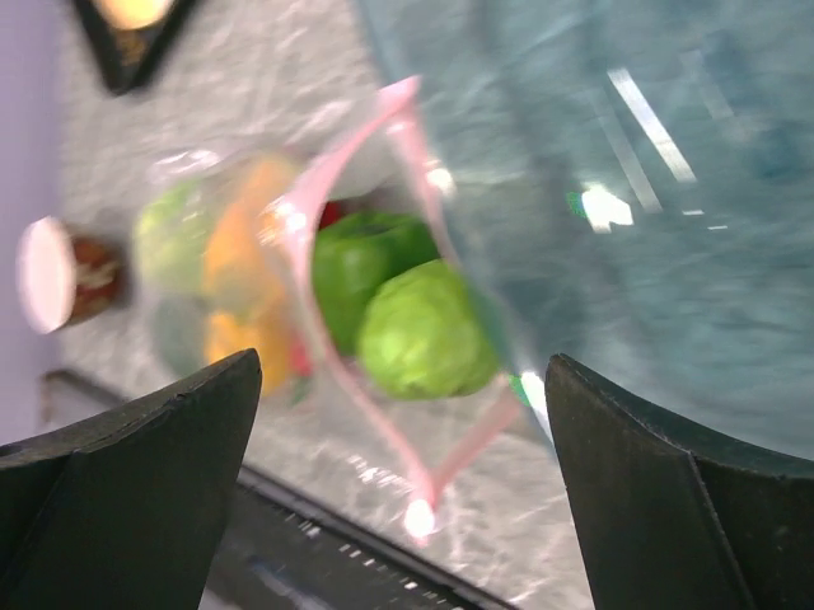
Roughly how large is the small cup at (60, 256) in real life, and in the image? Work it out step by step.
True size ≈ 11.0 cm
Edges: (47, 218), (84, 320)
Size in pixels = √((84 − 47)² + (320 − 218)²) = 109 px
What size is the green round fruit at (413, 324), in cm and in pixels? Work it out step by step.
True size ≈ 6.4 cm
Edges: (394, 279), (444, 397)
Size in pixels = √((444 − 394)² + (397 − 279)²) = 128 px
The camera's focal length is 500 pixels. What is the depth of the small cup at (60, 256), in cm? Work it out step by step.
Depth = focal length × true size ÷ size in pixels = 500 × 11.0 ÷ 109 = 50.5 cm
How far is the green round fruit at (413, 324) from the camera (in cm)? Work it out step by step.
Depth = focal length × true size ÷ size in pixels = 500 × 6.4 ÷ 128 = 25.0 cm
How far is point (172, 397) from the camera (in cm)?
10.4
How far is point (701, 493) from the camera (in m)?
0.066
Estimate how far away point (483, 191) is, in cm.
30.7
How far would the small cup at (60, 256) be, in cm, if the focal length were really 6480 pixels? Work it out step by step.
Depth = focal length × true size ÷ size in pixels = 6480 × 11.0 ÷ 109 = 653.9 cm
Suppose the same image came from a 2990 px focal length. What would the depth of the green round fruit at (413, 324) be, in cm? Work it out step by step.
Depth = focal length × true size ÷ size in pixels = 2990 × 6.4 ÷ 128 = 149.5 cm
